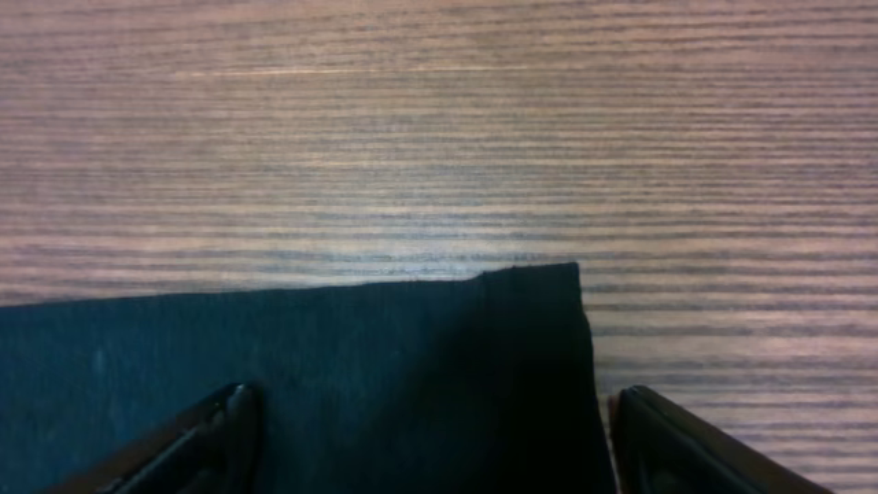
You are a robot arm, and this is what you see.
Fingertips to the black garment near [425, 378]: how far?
0.009m from the fingertips.

